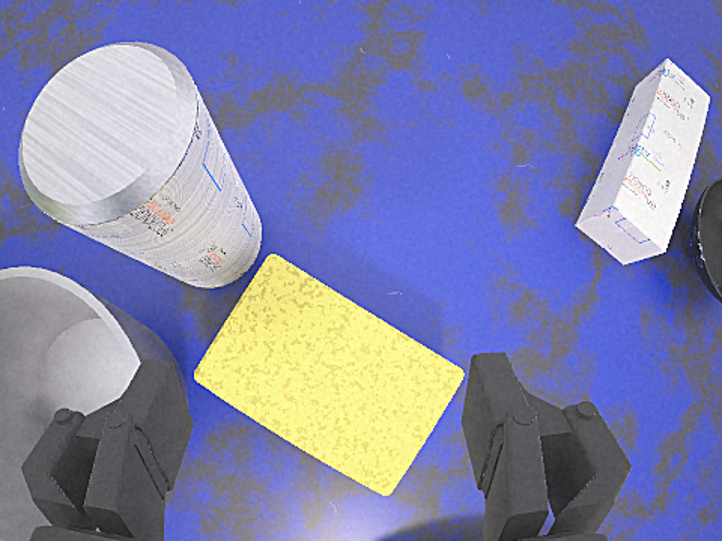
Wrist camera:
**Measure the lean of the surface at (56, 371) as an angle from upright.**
90°

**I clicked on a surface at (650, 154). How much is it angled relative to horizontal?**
0°

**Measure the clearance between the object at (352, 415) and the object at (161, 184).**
0.011 m

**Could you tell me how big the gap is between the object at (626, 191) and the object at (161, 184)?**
0.173 m

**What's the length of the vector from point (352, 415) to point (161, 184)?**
0.122 m

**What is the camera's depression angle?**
80°

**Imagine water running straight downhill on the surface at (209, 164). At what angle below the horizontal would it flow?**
90°

